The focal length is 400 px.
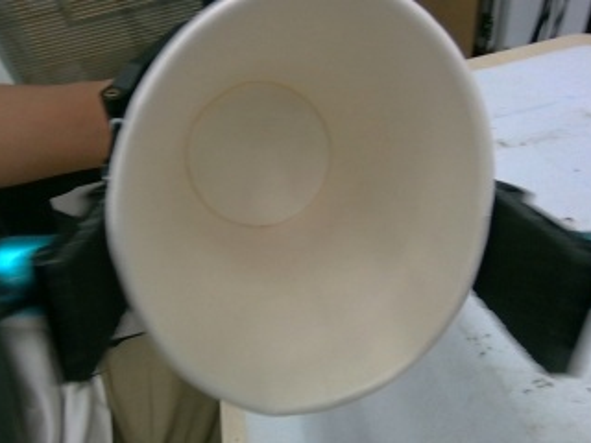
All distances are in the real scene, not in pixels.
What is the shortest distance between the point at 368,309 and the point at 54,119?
326 millimetres

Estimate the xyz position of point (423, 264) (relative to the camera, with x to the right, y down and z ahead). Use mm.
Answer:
(32, 11, 103)

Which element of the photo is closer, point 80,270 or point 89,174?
point 80,270

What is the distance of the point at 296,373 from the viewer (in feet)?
0.315

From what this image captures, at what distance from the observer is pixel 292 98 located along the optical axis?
139 millimetres

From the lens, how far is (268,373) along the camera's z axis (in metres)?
0.094

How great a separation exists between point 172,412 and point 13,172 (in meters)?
0.259

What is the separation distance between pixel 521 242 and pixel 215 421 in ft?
1.123

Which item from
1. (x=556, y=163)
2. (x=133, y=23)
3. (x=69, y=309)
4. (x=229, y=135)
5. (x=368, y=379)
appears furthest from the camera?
(x=133, y=23)

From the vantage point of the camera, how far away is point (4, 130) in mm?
317

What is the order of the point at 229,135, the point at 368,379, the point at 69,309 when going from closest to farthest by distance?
the point at 69,309 → the point at 368,379 → the point at 229,135

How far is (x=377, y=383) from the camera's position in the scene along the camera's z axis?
0.093 meters

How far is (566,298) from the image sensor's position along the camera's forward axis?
0.073 meters

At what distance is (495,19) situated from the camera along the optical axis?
1.830 meters

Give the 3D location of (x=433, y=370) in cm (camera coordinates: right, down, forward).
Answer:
(7.9, 8.6, 23.9)

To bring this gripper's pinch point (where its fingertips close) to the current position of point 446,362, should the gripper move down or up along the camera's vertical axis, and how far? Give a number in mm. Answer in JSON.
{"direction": "down", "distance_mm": 76}

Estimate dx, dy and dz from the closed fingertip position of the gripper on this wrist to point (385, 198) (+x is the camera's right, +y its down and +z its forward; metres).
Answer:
(0.025, -0.013, 0.007)

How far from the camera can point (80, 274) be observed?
7.1cm

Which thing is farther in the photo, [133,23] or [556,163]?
[133,23]

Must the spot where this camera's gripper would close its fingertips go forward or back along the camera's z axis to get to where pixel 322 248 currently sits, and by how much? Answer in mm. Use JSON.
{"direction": "forward", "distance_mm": 24}

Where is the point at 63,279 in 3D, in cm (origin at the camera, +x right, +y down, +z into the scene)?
(-4.0, 1.0, 6.6)

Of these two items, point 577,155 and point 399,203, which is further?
point 577,155

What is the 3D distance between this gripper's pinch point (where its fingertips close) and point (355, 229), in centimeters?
2.6

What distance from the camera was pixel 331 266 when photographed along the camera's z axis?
0.128 meters

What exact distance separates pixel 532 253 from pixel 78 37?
2084 mm

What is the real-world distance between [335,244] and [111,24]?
1.997 metres

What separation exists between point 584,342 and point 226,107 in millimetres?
115
